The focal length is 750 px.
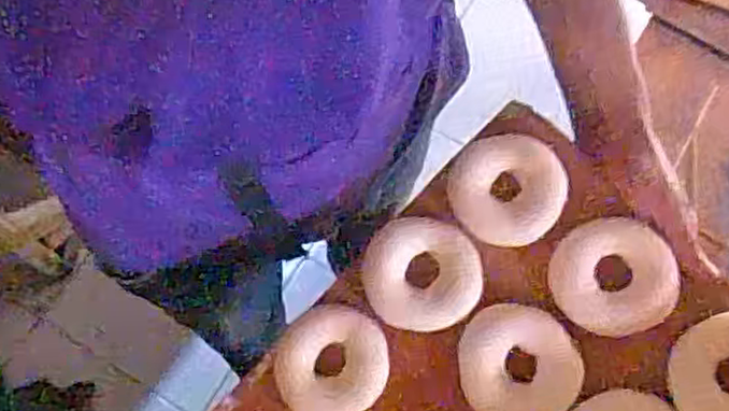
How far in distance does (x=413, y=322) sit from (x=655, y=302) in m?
0.19

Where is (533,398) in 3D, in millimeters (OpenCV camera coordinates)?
(131, 149, 574)

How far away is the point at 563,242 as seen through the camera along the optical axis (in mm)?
600

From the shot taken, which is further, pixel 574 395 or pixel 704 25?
pixel 704 25

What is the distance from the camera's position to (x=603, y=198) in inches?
23.53

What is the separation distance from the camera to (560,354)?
580 mm

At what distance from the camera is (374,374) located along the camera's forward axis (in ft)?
1.92

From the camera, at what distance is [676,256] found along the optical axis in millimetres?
580

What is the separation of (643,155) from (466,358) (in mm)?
212

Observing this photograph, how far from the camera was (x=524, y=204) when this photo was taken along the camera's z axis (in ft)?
1.95

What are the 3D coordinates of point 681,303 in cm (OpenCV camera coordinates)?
(24.4, 7.6, 57.4)

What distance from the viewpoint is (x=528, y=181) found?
1.957 ft

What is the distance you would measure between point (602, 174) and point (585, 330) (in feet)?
0.41

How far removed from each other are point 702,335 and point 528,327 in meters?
0.13

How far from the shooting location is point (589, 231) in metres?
0.60

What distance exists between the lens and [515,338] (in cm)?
57.9

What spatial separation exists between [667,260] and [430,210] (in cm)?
18.7

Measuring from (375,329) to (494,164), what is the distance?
0.16 meters

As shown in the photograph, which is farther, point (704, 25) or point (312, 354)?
point (704, 25)

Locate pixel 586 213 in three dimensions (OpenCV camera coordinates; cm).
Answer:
(17.8, 0.7, 60.1)
